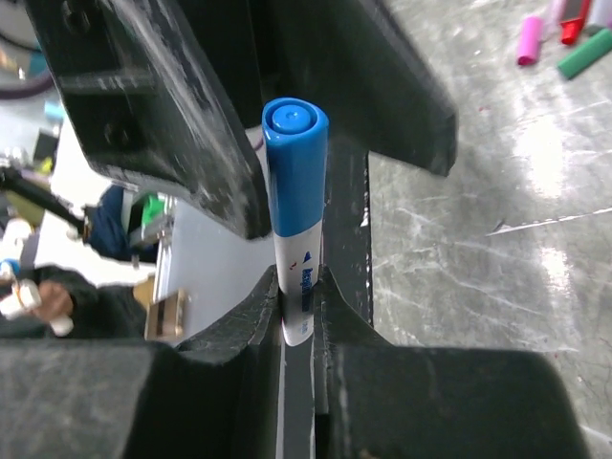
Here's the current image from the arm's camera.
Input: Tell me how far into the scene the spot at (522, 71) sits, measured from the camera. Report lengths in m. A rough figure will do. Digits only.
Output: 0.27
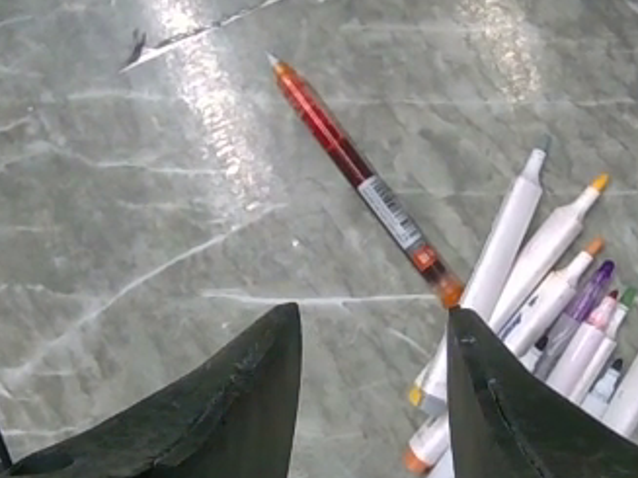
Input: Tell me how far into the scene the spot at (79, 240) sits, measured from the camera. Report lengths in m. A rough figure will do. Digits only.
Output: 0.32
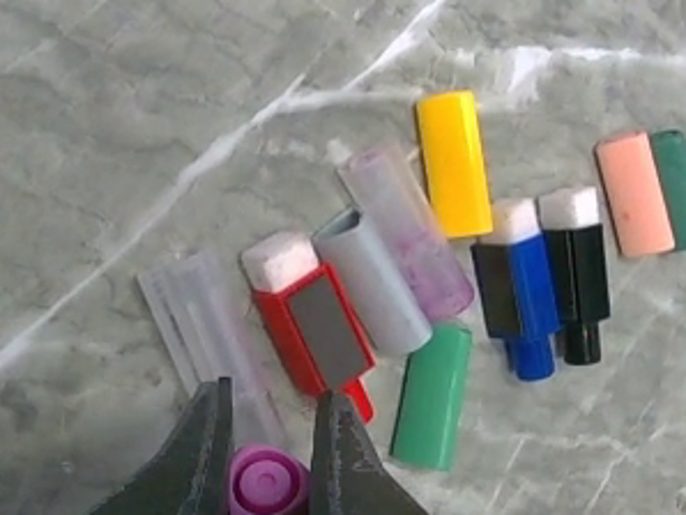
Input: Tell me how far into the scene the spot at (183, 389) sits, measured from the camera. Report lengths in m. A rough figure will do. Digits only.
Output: 0.17
